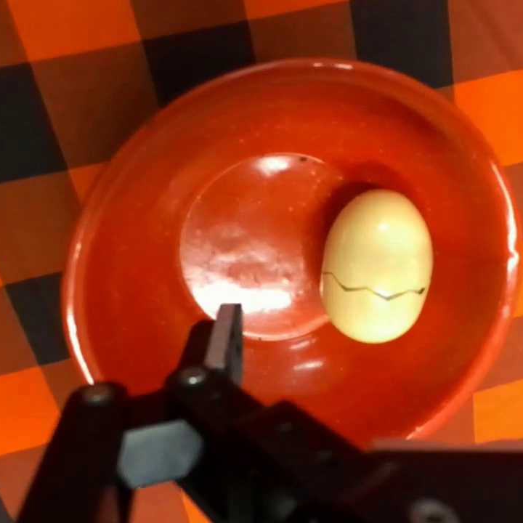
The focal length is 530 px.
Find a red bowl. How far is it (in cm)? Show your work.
Position in the image: (133, 255)
Edges: (92, 195), (515, 285)
Size in pixels = sqrt((515 - 92)^2 + (285 - 195)^2) = 432 px
Actual size ≈ 15.6 cm
Depth = focal length * actual size / size in pixels = 530 * 15.6 / 432 = 19.1 cm
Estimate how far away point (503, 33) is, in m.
0.223
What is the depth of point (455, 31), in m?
0.219
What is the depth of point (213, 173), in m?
0.221
